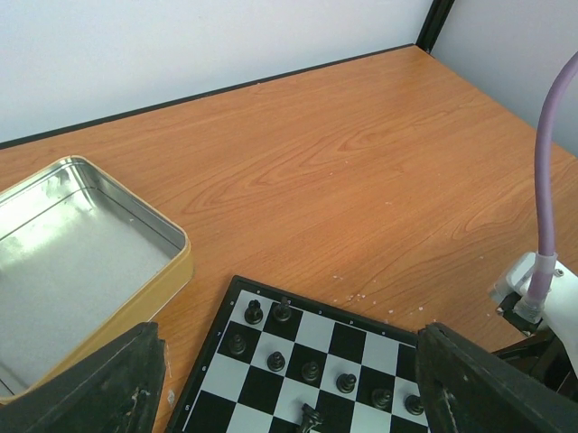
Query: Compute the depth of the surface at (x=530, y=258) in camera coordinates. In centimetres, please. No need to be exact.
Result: roughly 24cm
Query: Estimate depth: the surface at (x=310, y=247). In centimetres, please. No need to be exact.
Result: roughly 41cm
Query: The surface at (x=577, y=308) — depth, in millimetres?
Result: roughly 213mm
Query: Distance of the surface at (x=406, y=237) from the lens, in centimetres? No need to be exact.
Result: roughly 43cm
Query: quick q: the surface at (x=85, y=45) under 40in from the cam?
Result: yep
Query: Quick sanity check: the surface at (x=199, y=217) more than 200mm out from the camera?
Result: yep
